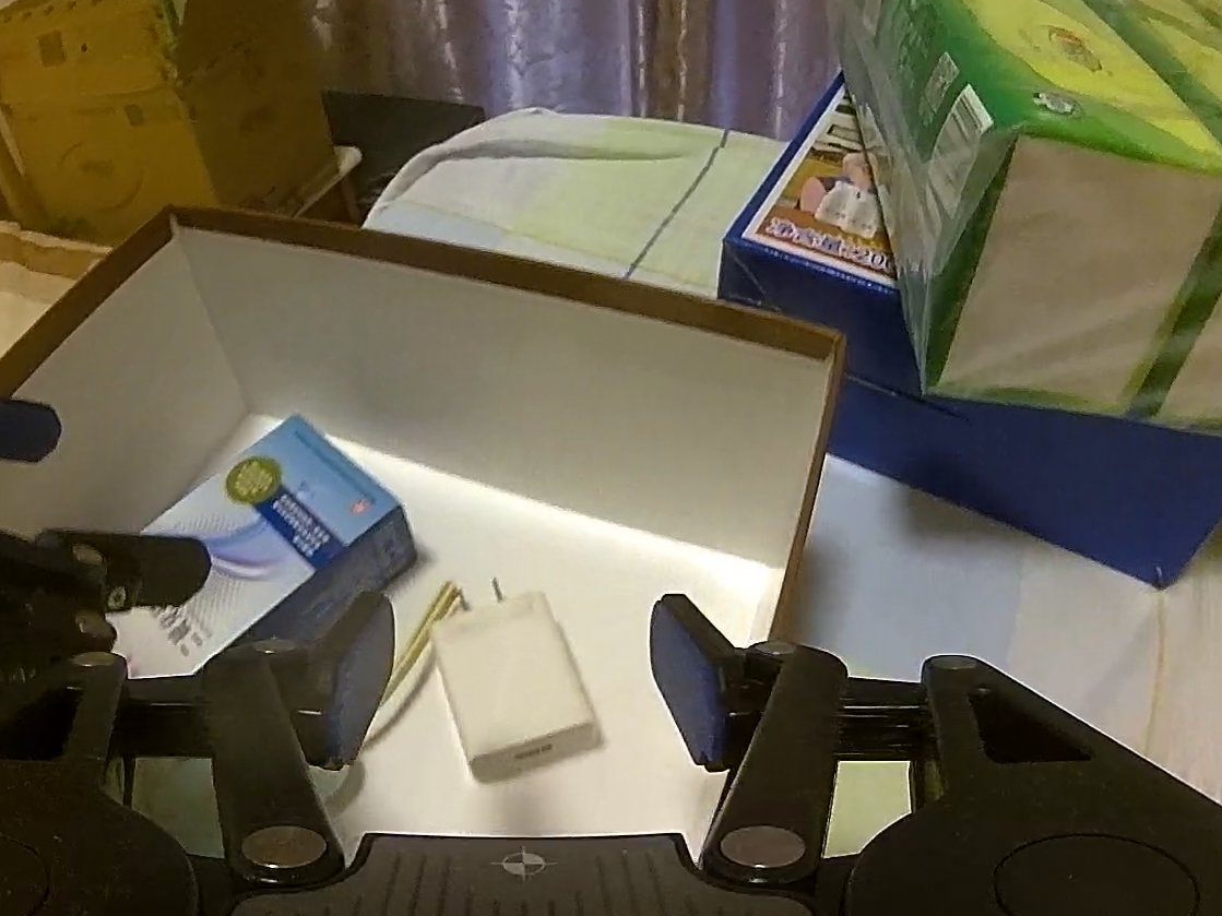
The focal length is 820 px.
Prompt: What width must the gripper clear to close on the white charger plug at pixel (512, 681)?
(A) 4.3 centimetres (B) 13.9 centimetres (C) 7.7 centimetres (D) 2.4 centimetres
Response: A

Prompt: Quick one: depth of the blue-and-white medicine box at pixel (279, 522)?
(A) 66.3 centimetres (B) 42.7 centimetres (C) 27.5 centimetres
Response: C

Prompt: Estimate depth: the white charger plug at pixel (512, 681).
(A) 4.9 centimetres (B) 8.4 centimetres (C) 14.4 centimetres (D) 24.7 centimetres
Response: D

